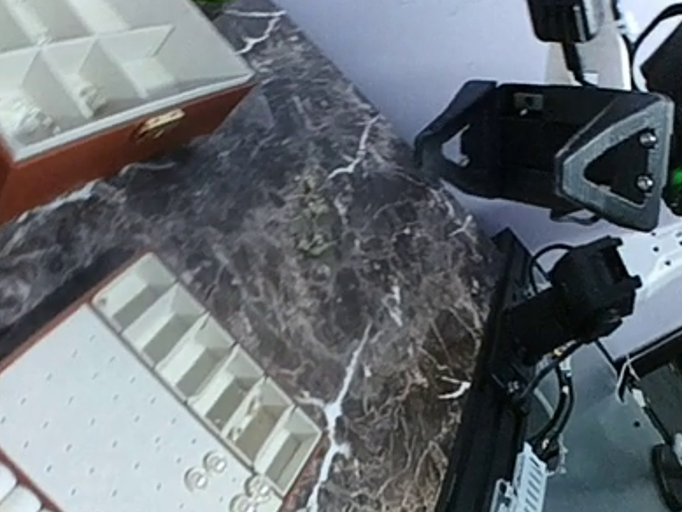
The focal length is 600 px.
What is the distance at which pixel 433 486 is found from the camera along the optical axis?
42.8cm

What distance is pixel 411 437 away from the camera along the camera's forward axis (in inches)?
17.32

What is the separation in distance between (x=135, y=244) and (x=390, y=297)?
0.238 m

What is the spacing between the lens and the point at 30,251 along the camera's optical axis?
0.988ft

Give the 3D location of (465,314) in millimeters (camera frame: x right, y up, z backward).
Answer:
(126, -59, -601)

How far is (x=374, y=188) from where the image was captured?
606 mm

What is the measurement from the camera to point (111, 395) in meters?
0.268

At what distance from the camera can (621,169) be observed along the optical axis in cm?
25.9

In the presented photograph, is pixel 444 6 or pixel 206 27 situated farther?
pixel 444 6

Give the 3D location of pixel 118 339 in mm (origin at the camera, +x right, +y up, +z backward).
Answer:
(-113, -42, -290)

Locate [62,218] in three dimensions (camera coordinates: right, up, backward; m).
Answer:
(-0.163, 0.023, -0.327)

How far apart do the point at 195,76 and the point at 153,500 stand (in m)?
0.327

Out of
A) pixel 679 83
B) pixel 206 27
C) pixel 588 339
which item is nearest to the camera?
pixel 679 83

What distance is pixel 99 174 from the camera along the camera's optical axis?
355 millimetres

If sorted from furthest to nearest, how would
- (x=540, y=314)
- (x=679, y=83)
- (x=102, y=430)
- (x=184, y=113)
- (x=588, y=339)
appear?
(x=540, y=314), (x=588, y=339), (x=184, y=113), (x=679, y=83), (x=102, y=430)

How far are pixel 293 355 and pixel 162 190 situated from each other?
0.144 m

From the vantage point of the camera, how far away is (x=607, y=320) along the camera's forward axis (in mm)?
537

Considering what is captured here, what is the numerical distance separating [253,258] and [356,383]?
0.383ft

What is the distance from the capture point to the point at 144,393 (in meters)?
0.282

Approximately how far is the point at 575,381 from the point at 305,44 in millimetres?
528

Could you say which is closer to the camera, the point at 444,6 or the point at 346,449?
the point at 346,449

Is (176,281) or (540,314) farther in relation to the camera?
(540,314)

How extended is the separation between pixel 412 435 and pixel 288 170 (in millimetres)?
244
